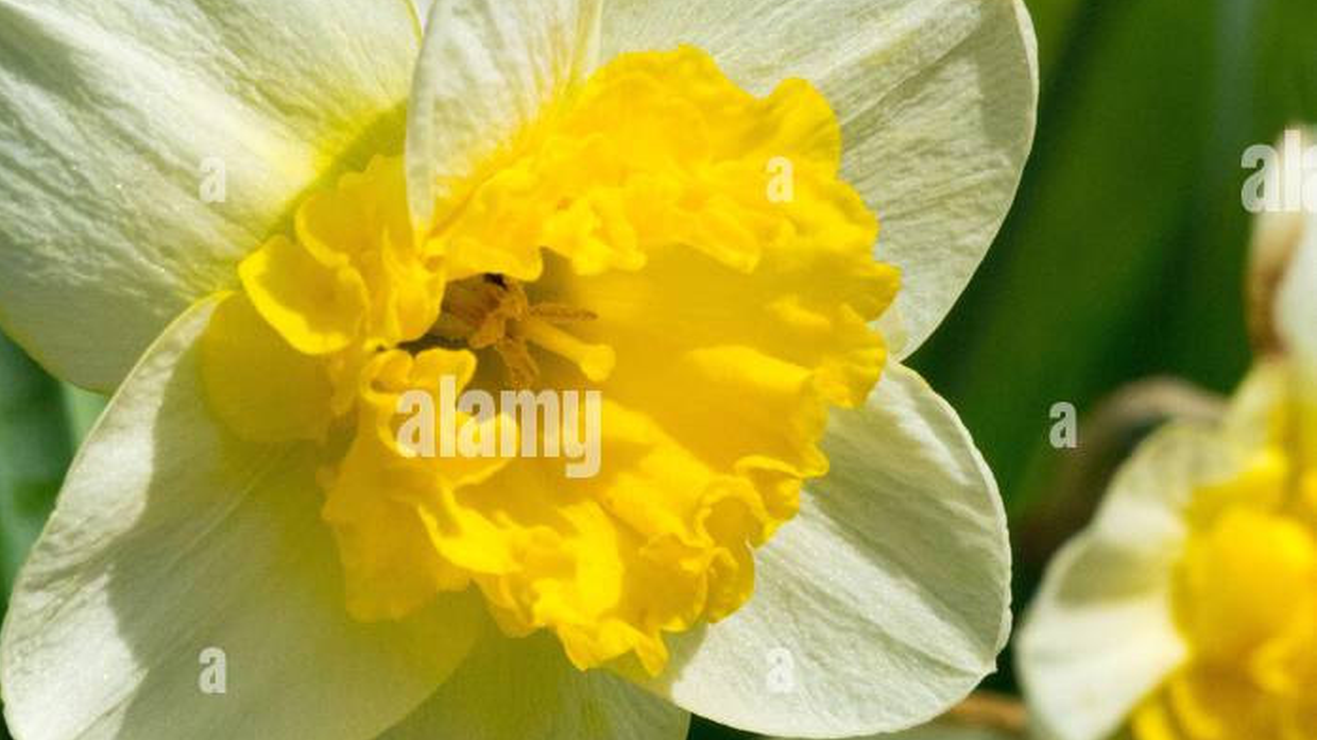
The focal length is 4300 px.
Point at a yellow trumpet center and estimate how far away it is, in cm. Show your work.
Pixel: (569, 359)
Edges: (318, 474), (873, 223)
Apparent size = √((873 − 318)² + (474 − 223)²) = 609 px
True size ≈ 4.6 cm
Depth = focal length × true size / apparent size = 4300 × 4.6 / 609 = 32.5 cm
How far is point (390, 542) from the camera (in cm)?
31.9
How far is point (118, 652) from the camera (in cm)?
32.0
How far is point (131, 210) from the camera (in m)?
0.32
